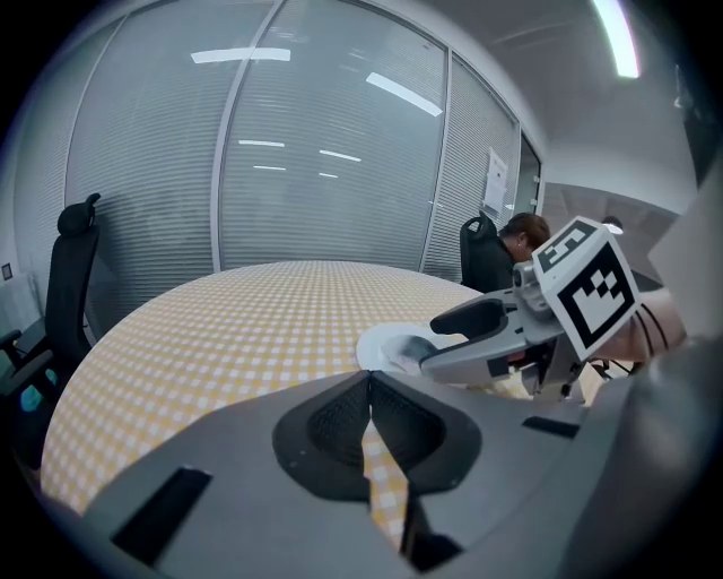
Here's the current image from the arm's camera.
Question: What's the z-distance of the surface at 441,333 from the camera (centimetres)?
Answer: 21 cm

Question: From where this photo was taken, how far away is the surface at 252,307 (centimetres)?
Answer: 28 cm

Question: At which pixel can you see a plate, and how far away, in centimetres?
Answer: 377,345, 22 cm

